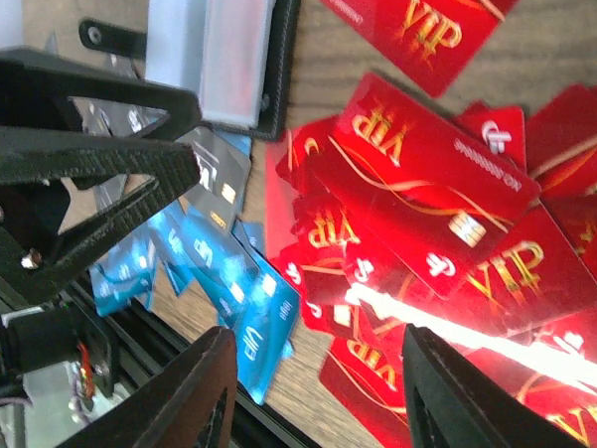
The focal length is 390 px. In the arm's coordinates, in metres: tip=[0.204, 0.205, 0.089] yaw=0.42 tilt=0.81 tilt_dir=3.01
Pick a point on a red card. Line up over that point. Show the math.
Red card: at (428, 20)
Spot straight below the gripper: (445, 292)
Offset right in the image ≈ -0.009 m
Offset up in the image ≈ 0.106 m
Image right, in the arm's axes = (cos(yaw), sin(yaw)) = (cos(0.42), sin(0.42)) = (0.913, 0.408)
Image up, in the arm's axes = (-sin(yaw), cos(yaw)) = (-0.408, 0.913)
Move = offset right × image right + offset up × image up = -0.009 × (0.913, 0.408) + 0.106 × (-0.408, 0.913) = (-0.051, 0.093) m
New position = tip + move = (0.204, 0.205) + (-0.051, 0.093) = (0.153, 0.298) m
Distance to move = √((-0.051)² + 0.093²) = 0.106 m
Lined up before moving (within 0.02 m)? 0.106 ≥ 0.02, so no
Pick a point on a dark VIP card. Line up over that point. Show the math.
Dark VIP card: at (225, 167)
Spot straight below the gripper: (445, 292)
Offset right in the image ≈ -0.141 m
Offset up in the image ≈ 0.053 m
Image right, in the arm's axes = (cos(yaw), sin(yaw)) = (cos(0.42), sin(0.42)) = (0.913, 0.408)
Image up, in the arm's axes = (-sin(yaw), cos(yaw)) = (-0.408, 0.913)
Move = offset right × image right + offset up × image up = -0.141 × (0.913, 0.408) + 0.053 × (-0.408, 0.913) = (-0.150, -0.009) m
New position = tip + move = (0.204, 0.205) + (-0.150, -0.009) = (0.054, 0.196) m
Distance to move = √((-0.150)² + (-0.009)²) = 0.150 m
Lined up before moving (within 0.02 m)? 0.150 ≥ 0.02, so no
